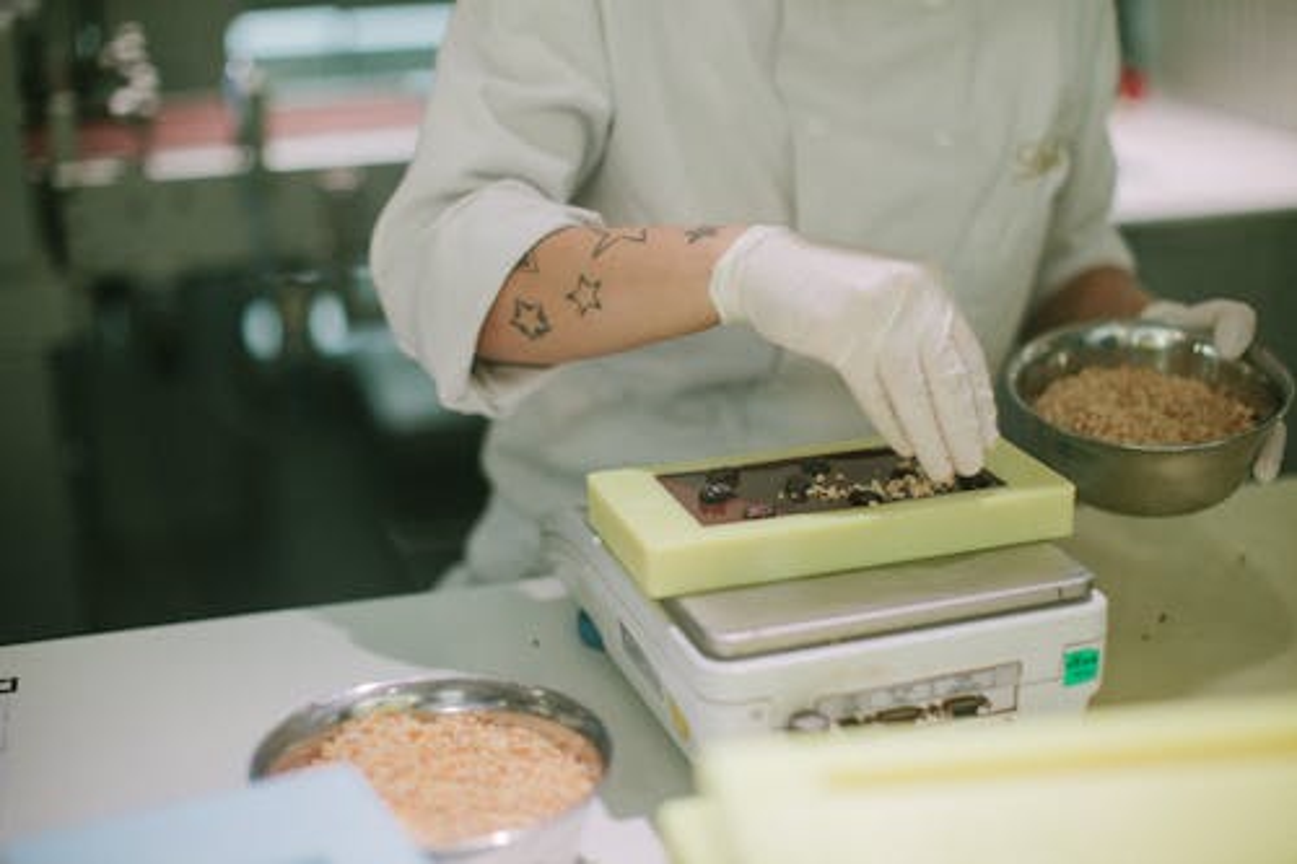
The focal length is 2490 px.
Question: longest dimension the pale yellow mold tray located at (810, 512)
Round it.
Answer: That's around 23 cm.

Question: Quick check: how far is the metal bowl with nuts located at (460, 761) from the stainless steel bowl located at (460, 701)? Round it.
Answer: I'd say 5 cm.

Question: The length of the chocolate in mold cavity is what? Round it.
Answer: I'd guess 16 cm.

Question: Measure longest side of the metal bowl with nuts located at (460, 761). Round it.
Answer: It's 15 cm long.

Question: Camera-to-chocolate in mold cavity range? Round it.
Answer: The camera is 122 cm from the chocolate in mold cavity.

